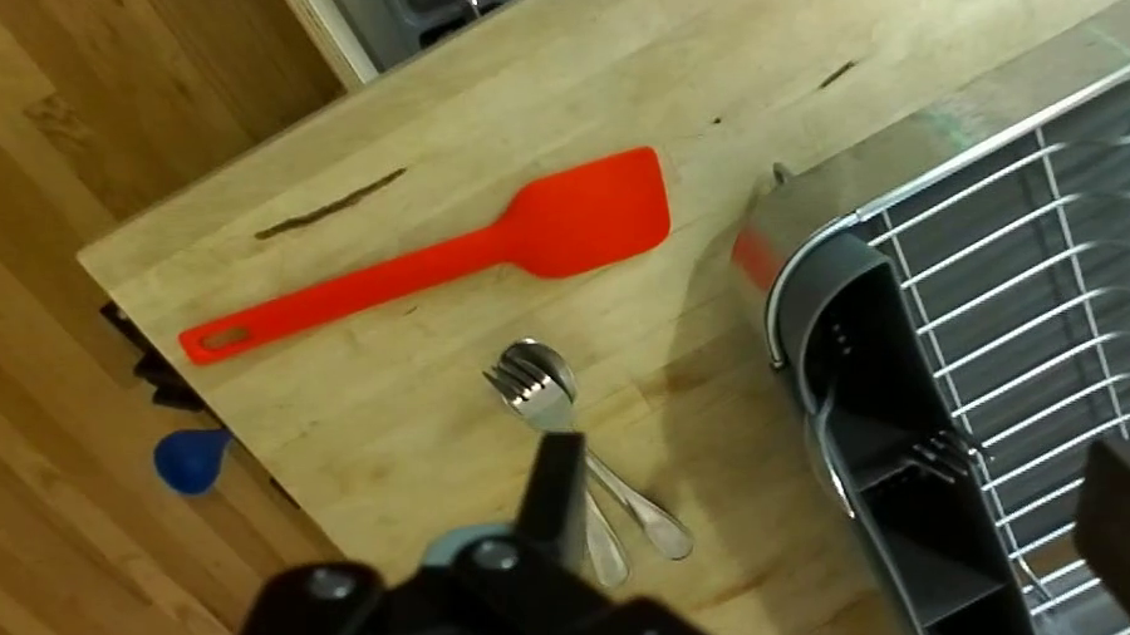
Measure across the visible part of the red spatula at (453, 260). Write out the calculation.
Actual size ≈ 26.1 cm
Edges: (183, 348), (666, 191)
Size in the image = √((666 − 183)² + (348 − 191)²) = 508 px
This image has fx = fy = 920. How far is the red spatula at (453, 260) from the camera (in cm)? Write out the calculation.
Depth = focal length × actual size ÷ size in the image = 920 × 26.1 ÷ 508 = 47.3 cm
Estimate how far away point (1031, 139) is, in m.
0.455
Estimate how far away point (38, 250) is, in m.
1.308
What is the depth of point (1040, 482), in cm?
56.3
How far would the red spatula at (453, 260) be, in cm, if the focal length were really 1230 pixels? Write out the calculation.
Depth = focal length × actual size ÷ size in the image = 1230 × 26.1 ÷ 508 = 63.2 cm
